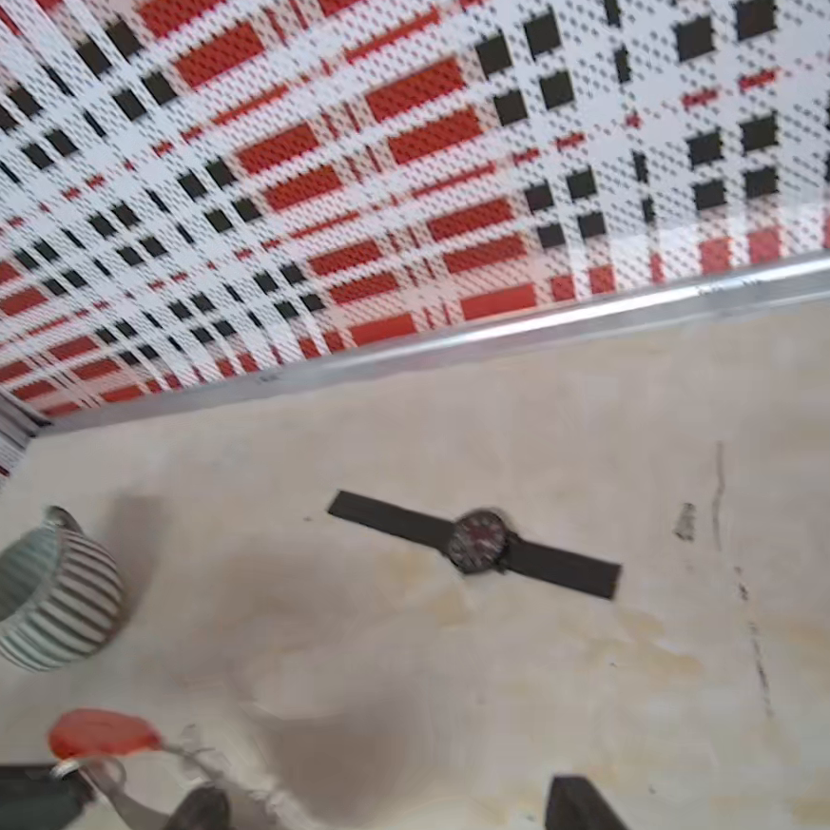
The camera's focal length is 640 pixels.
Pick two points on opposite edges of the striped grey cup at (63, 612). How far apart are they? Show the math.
Real span: about 11.1 cm
Endpoints: (2, 551), (98, 647)
Span in the image = sqrt((98 - 2)^2 + (647 - 551)^2) = 136 px
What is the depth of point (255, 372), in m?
0.686
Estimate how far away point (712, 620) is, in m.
0.318
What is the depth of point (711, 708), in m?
0.297
